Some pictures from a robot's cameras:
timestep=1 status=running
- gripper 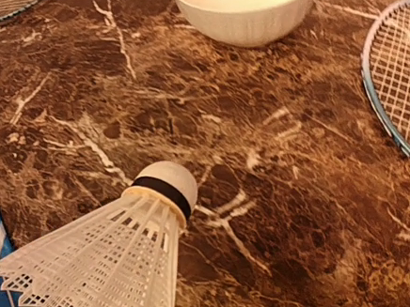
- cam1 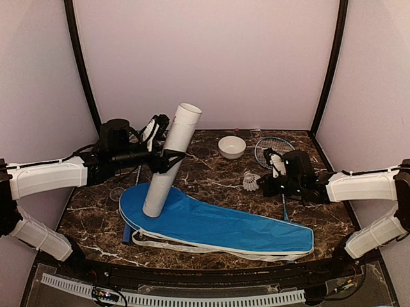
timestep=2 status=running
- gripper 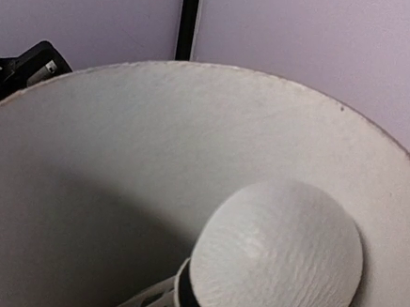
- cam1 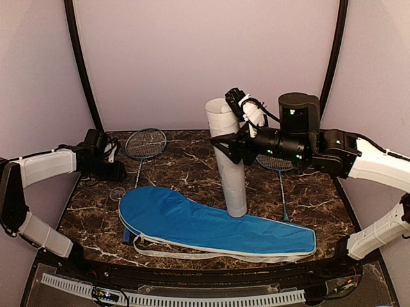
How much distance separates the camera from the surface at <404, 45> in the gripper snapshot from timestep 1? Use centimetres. approx. 25.2cm
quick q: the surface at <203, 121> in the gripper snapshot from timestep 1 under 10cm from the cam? no
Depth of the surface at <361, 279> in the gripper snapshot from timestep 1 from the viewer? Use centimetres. approx. 17.2cm
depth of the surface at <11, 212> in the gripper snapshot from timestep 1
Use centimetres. approx. 23.2cm
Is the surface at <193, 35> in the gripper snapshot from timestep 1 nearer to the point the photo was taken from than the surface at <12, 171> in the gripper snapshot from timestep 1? no
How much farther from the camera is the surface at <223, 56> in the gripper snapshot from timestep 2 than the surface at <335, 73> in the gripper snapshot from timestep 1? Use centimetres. 53.9cm
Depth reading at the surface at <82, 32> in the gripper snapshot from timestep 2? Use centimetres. approx. 64.9cm
